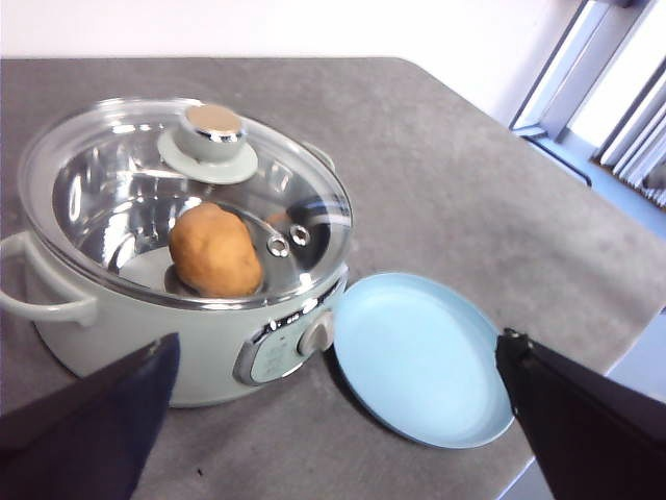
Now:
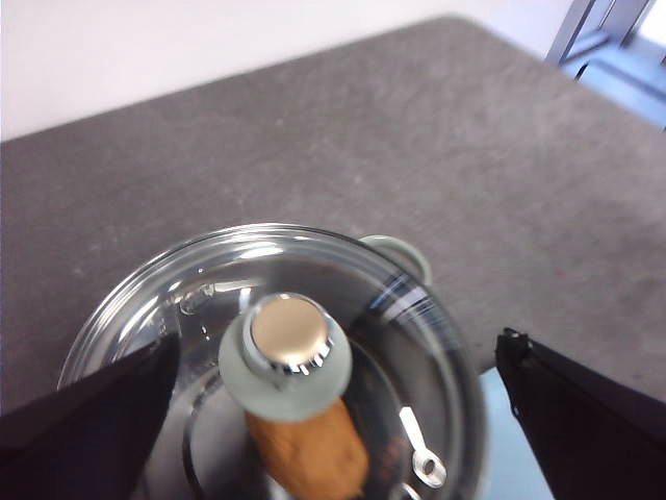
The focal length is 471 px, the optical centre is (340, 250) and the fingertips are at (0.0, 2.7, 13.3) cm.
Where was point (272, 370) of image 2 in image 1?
[197, 136]
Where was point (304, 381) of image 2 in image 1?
[217, 163]
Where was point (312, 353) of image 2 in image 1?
[227, 135]
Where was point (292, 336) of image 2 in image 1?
[216, 125]
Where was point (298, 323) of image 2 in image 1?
[221, 121]
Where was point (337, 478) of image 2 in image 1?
[234, 271]
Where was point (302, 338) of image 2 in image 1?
[222, 125]
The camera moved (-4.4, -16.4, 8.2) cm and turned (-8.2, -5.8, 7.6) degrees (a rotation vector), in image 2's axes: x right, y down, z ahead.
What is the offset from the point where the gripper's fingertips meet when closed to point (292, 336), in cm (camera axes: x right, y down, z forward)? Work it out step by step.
Match in image 1: (216, 125)
Lens distortion: small
Without the rotation = (216, 125) rotated by (8.2, 5.8, -7.6) degrees = (241, 69)
Disparity in y = 69 - 336 = -267 px
Pixels from centre = 69 - 250 = -181 px
Depth = (focal length * move down - pixels from centre * move ahead) / disparity = (471 * (-16.4) - (-181) * 8.2) / (-267) = (-7724.4 - (-1484.2)) / (-267) = -6240.2 / (-267) = 23.4 cm
Right of the camera = (x - centre x) * depth / focal length = (292 - 340) * 23.4 / 471 = -2.4 cm
Down from the camera = (y - centre y) * depth / focal length = (336 - 250) * 23.4 / 471 = 4.3 cm
From the fingertips = (right, down, depth) - fingertips = (-2.4, 4.3, 23.4) - (0.0, 2.7, 13.3) = (-2.4, 1.6, 10.1) cm
Between the fingers? no
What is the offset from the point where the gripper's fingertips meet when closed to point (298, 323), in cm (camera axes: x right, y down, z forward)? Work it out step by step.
Match in image 1: (221, 121)
Lens distortion: small
Without the rotation = (221, 121) rotated by (8.2, 5.8, -7.6) degrees = (245, 64)
Disparity in y = 64 - 323 = -259 px
Pixels from centre = 64 - 250 = -186 px
Depth = (focal length * move down - pixels from centre * move ahead) / disparity = (471 * (-16.4) - (-186) * 8.2) / (-259) = (-7724.4 - (-1525.2)) / (-259) = -6199.2 / (-259) = 23.9 cm
Right of the camera = (x - centre x) * depth / focal length = (298 - 340) * 23.9 / 471 = -2.1 cm
Down from the camera = (y - centre y) * depth / focal length = (323 - 250) * 23.9 / 471 = 3.7 cm
From the fingertips = (right, down, depth) - fingertips = (-2.1, 3.7, 23.9) - (0.0, 2.7, 13.3) = (-2.1, 1.0, 10.6) cm
Between the fingers? no
